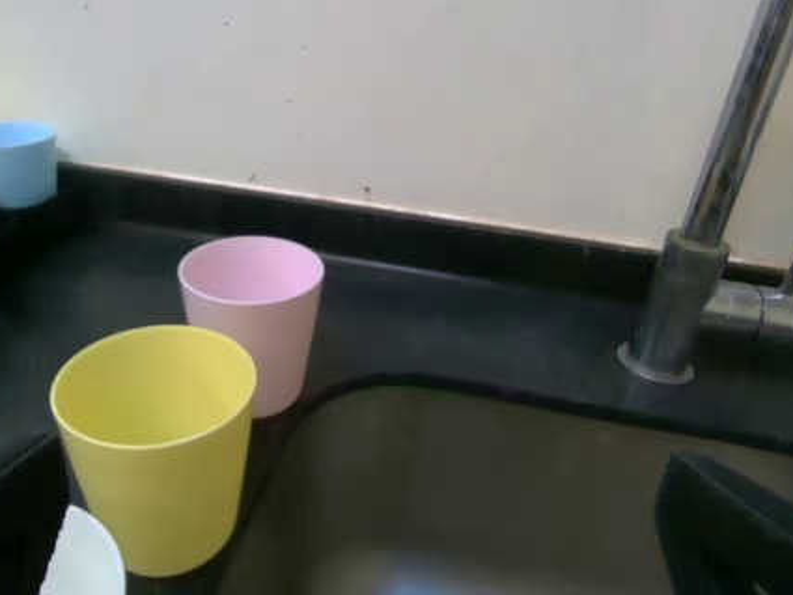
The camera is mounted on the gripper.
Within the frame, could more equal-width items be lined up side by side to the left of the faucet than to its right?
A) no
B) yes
B
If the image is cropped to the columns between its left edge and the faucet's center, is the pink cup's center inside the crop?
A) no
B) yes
B
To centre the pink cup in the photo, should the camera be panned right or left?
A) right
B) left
B
